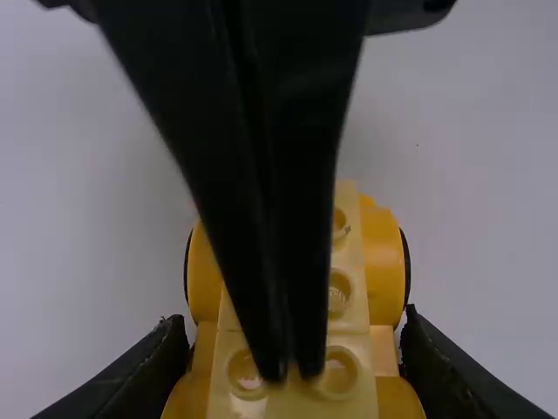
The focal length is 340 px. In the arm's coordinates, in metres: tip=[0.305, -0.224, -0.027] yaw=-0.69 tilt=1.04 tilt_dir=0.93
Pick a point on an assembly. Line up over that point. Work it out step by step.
Assembly: at (345, 301)
Going straight down, the gripper lands at: (288, 336)
Offset right in the image ≈ 0.014 m
Offset up in the image ≈ 0.000 m
Image right, in the arm's axes = (cos(yaw), sin(yaw)) = (cos(-0.69), sin(-0.69)) = (0.771, -0.637)
Image up, in the arm's axes = (-sin(yaw), cos(yaw)) = (0.637, 0.771)
Move = offset right × image right + offset up × image up = 0.014 × (0.771, -0.637) + 0.000 × (0.637, 0.771) = (0.011, -0.009) m
Goal = tip + move = (0.305, -0.224) + (0.011, -0.009) = (0.316, -0.233) m
Distance to move = √(0.011² + (-0.009)²) = 0.014 m
Lined up already (within 0.02 m)? 0.014 < 0.02, so yes
